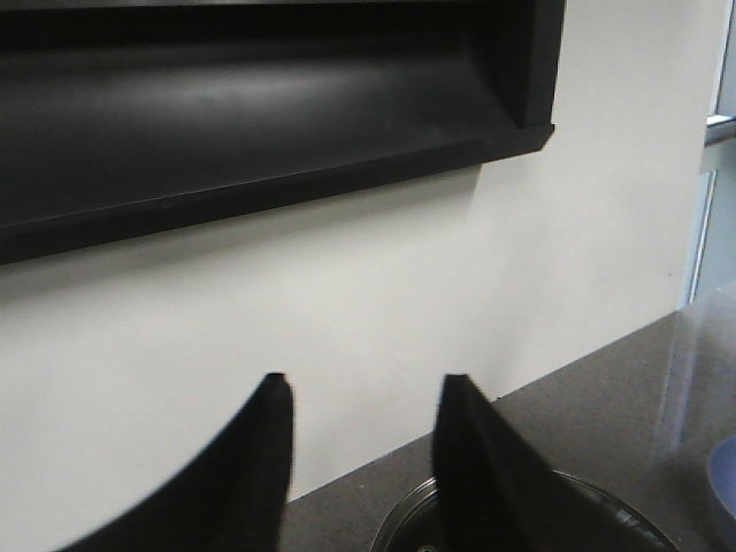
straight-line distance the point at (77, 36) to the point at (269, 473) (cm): 30.7
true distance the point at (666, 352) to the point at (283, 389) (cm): 74.7
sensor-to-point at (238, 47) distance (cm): 36.2
